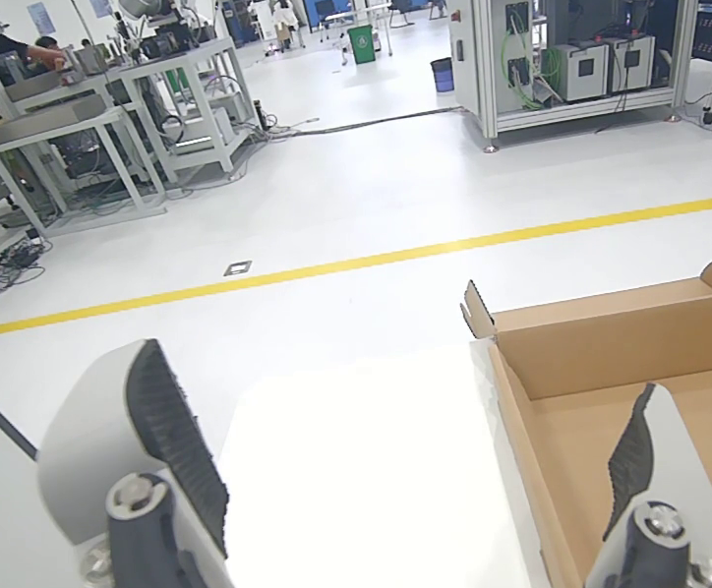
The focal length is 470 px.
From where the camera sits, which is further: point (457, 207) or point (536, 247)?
point (457, 207)

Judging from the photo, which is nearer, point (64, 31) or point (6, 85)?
point (6, 85)

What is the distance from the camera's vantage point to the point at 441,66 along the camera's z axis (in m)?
4.296

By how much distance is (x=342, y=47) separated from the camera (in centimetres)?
649.6

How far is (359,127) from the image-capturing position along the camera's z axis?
3.970 metres

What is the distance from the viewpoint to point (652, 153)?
2.418m

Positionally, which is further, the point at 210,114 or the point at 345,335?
the point at 210,114

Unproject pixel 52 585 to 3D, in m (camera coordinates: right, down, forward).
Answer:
(-0.350, 0.329, 0.510)

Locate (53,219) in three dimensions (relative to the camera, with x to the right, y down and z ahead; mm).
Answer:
(-2267, -549, 3791)

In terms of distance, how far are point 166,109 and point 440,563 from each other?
4.141 m

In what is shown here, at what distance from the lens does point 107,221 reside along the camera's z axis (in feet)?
11.233

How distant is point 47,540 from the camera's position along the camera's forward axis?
0.524 meters

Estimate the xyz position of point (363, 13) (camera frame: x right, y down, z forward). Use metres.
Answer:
(0.107, -3.585, 6.520)

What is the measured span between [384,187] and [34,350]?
6.339 feet

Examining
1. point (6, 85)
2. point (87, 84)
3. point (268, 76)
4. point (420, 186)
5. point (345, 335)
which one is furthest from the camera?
point (268, 76)

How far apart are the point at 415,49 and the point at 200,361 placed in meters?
5.044

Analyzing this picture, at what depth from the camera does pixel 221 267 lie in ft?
8.017

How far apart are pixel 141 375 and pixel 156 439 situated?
0.047 ft

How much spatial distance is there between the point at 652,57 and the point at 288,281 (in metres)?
2.501

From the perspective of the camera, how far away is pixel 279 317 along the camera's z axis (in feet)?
6.350

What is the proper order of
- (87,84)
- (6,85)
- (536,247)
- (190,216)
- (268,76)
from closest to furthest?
1. (536,247)
2. (190,216)
3. (87,84)
4. (6,85)
5. (268,76)

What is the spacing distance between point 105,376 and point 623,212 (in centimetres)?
230.2

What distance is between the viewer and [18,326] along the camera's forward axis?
8.020ft
